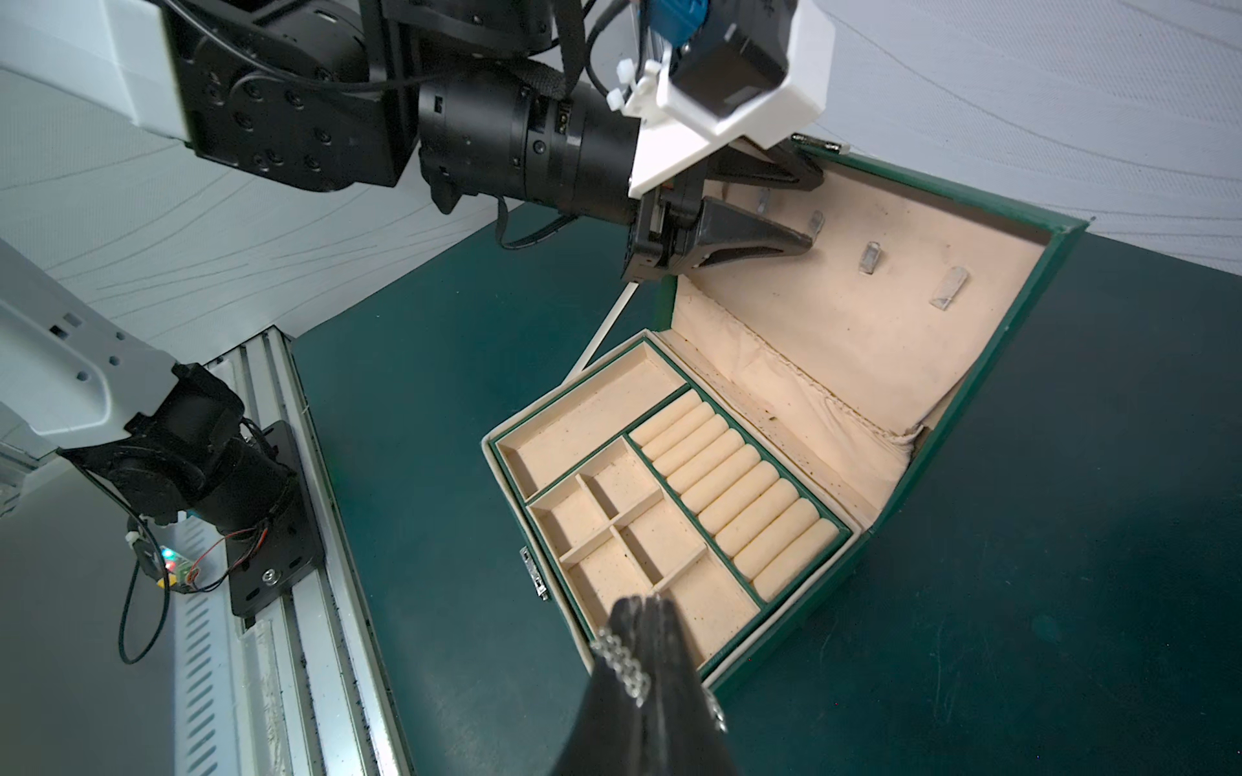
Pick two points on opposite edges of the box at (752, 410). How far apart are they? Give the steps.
Physical size: about 29.7 cm
Edge pixels: (565, 615), (960, 185)
Size in pixels = sqrt((960 - 565)^2 + (615 - 185)^2) = 584 px
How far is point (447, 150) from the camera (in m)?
0.210
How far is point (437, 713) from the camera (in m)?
0.297
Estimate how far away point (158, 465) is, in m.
0.314
